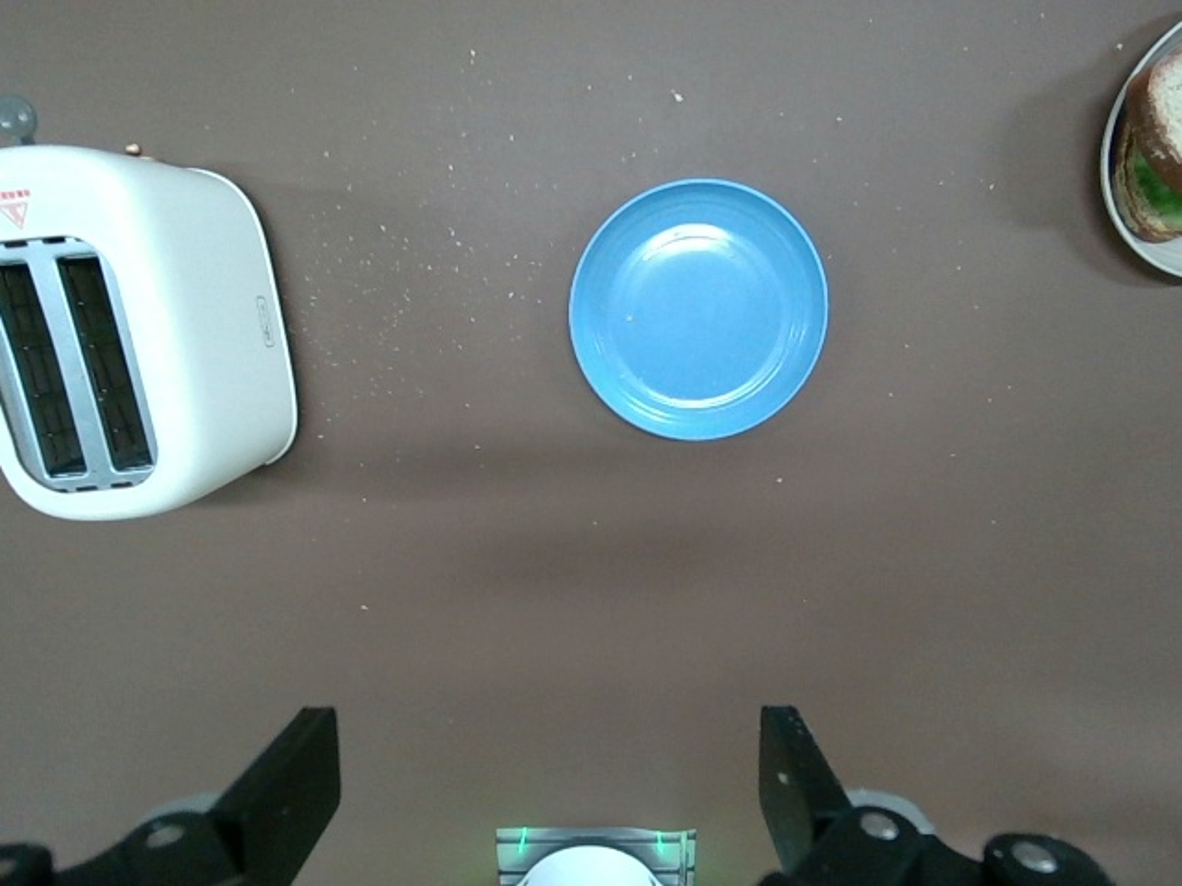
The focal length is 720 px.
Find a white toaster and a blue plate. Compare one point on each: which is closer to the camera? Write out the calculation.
White toaster: pixel (150, 386), depth ~ 42.0 cm
Blue plate: pixel (699, 294), depth ~ 56.0 cm
Comparison: 42.0 < 56.0
Closer to the camera: white toaster
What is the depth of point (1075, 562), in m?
0.624
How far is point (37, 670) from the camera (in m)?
0.650
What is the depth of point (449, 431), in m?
0.596
